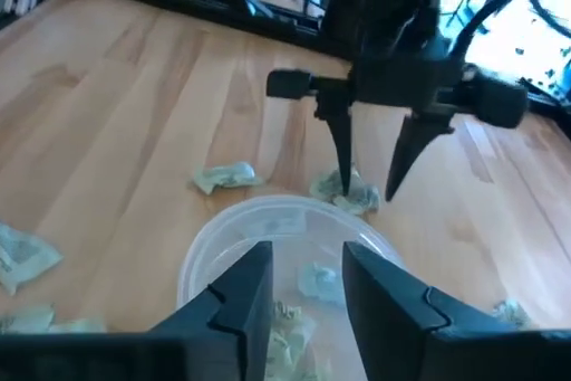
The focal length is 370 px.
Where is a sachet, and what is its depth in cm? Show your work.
Location: (317, 277)
Edge pixels: (318, 300), (327, 268)
Size in pixels = sqrt((327 - 318)^2 + (300 - 268)^2) = 33 px
Real size: about 2.4 cm
Distance = focal length * real size / size in pixels = 370 * 2.4 / 33 = 26.9 cm
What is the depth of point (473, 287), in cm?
29.1
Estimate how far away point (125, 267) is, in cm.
22.9
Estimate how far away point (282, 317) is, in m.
0.231
